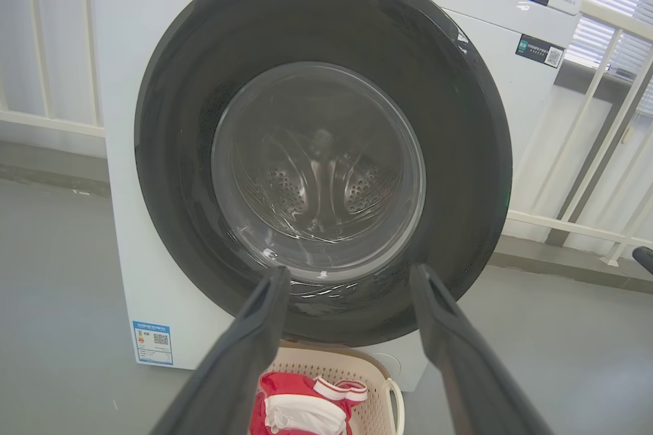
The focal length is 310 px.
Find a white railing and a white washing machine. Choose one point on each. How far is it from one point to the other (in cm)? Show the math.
White railing: at (626, 238), depth ≈ 166.6 cm
White washing machine: at (311, 117), depth ≈ 45.5 cm
Offset in the image plane ≈ 157.1 cm
Depth offset = 166.6 - 45.5 = 121.1 cm
Straight-line distance = √(offset in the image plane² + depth offset²) = √(157.1² + 121.1²) = 198.4 cm
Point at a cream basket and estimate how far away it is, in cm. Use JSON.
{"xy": [339, 365], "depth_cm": 63.0}
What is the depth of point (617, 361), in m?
1.04
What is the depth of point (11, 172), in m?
1.22
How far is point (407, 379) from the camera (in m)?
0.69
